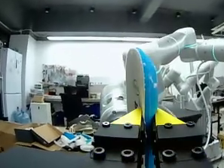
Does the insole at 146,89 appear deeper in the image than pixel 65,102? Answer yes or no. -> No.
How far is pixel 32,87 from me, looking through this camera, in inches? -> That's 181.2 inches.
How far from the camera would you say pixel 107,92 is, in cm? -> 47.2 centimetres from the camera.
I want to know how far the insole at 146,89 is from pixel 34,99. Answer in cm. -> Around 445.0 centimetres, point to point.
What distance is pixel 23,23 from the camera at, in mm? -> Estimated at 4322 millimetres.
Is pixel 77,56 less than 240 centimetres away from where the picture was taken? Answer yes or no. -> No.
